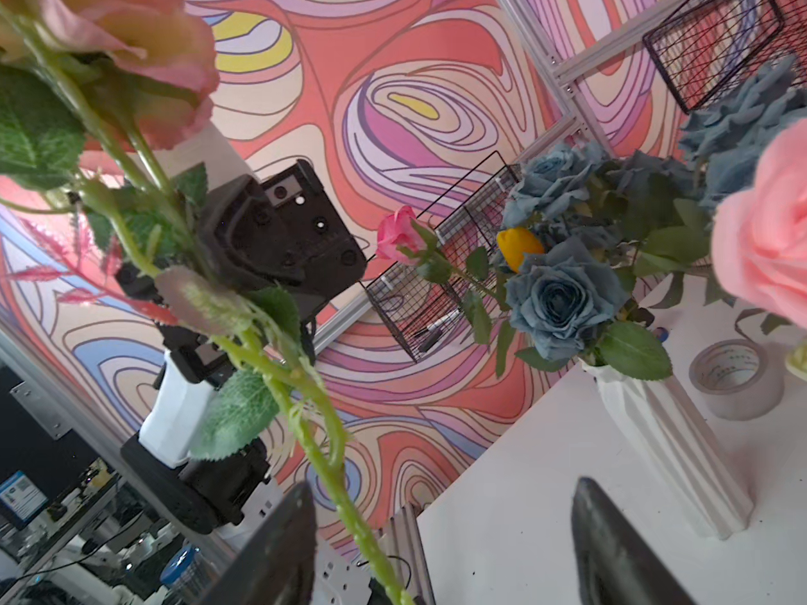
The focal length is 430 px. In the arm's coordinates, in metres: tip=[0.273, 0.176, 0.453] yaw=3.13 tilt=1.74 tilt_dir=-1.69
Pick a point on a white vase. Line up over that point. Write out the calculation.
White vase: at (654, 410)
Where the gripper would land: below the picture
Gap right in the picture ≈ 0.073 m
Gap up in the picture ≈ 0.310 m
Picture right, in the arm's axes = (cos(yaw), sin(yaw)) = (cos(3.13), sin(3.13)) = (-1.000, 0.012)
Picture up, in the arm's axes = (-sin(yaw), cos(yaw)) = (-0.012, -1.000)
Move = gap right × picture right + gap up × picture up = 0.073 × (-1.000, 0.012) + 0.310 × (-0.012, -1.000) = (-0.077, -0.309) m
Target = tip + move = (0.273, 0.176) + (-0.077, -0.309) = (0.196, -0.133) m
Distance to move = √((-0.077)² + (-0.309)²) = 0.318 m
Lined up to begin with (within 0.02 m)? 0.318 ≥ 0.02, so no
